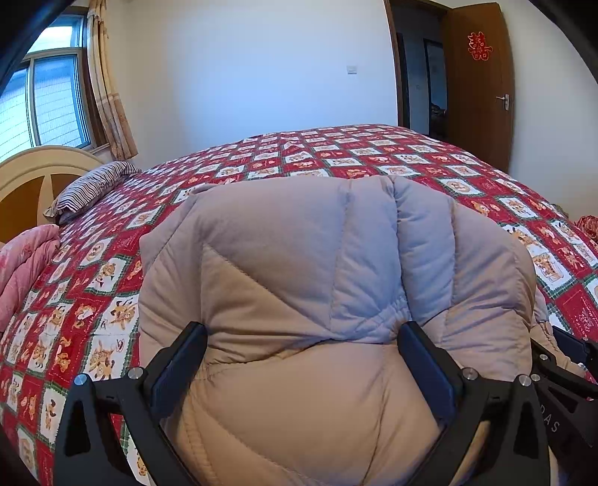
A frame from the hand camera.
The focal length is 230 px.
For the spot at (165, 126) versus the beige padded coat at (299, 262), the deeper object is the spot at (165, 126).
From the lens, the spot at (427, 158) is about 50.5 centimetres away.
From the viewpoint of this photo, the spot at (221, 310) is 9.7 centimetres away.
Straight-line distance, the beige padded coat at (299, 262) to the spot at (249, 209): 3.3 centimetres.
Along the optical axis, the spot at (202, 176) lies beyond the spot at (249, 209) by 49.6 centimetres.
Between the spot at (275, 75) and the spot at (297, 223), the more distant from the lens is the spot at (275, 75).
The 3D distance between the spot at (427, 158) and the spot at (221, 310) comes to 62.0 centimetres.
